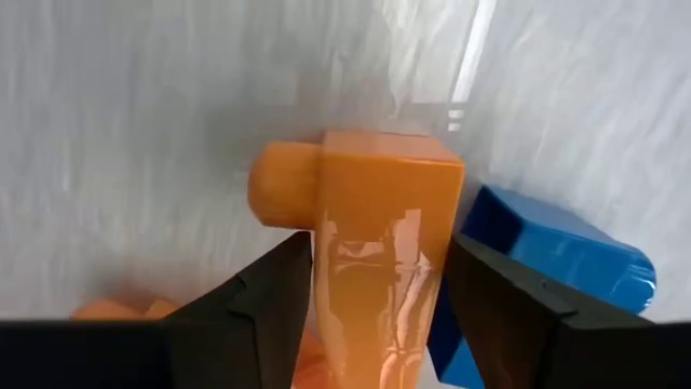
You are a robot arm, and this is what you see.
Estimate how far the blue neighbour located at x=551, y=259 sits to the left or right of the gripper tips.
1: left: 2.0 in 2: right: 2.0 in
-> 2
the move, not forward, that aims the claw at the orange block located at x=383, y=249?
-> Right: 0.0 in; up: 0.3 in.
